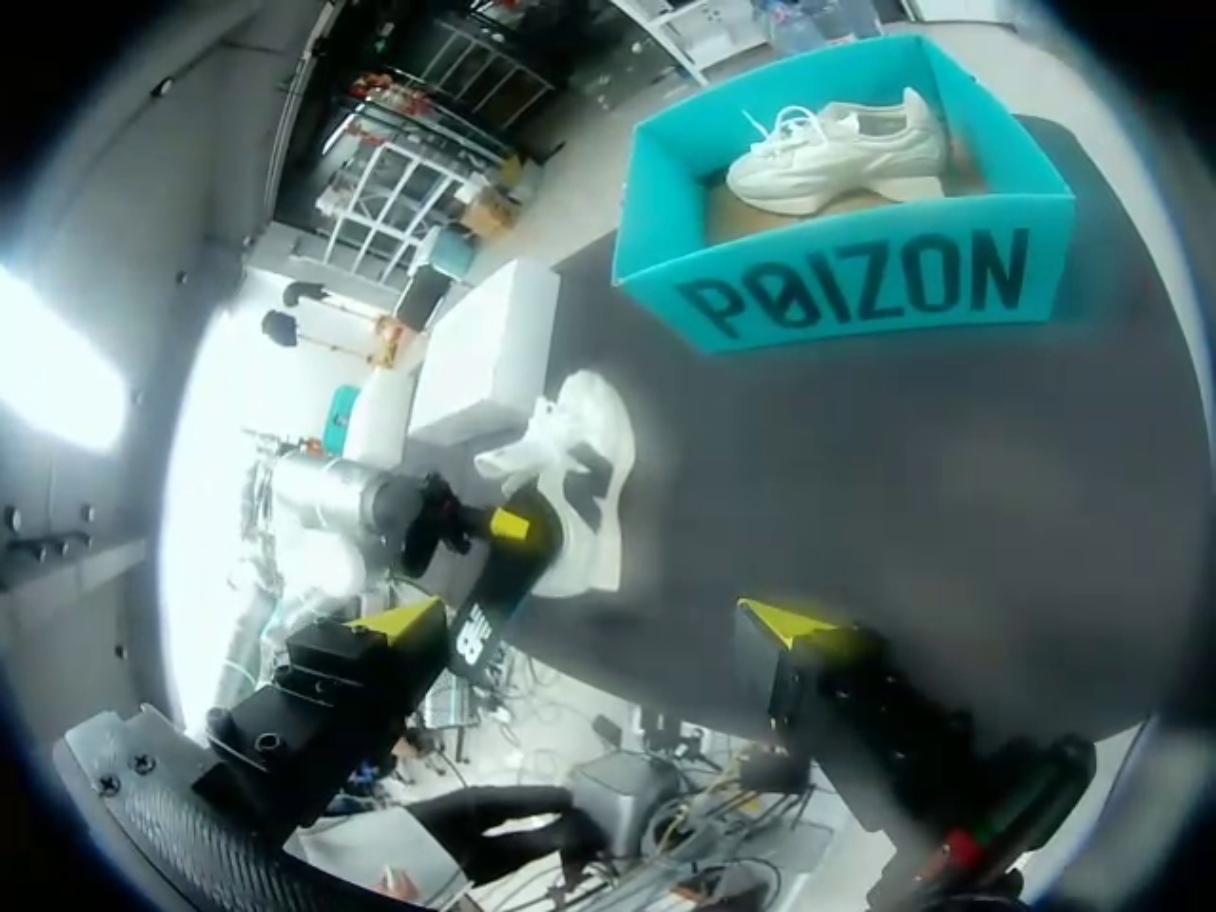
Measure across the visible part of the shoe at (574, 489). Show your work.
Actual span ≈ 23.5 cm
Edges: (536, 406), (618, 582)
Span in the image = sqrt((618 - 536)^2 + (582 - 406)^2) = 194 px
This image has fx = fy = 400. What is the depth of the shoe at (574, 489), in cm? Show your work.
Distance = focal length * actual span / span in the image = 400 * 23.5 / 194 = 48.5 cm
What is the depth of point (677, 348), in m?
0.476
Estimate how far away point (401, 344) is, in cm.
418.9
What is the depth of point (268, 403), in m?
3.187
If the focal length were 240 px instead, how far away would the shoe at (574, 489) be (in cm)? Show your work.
Distance = focal length * actual span / span in the image = 240 * 23.5 / 194 = 29.1 cm
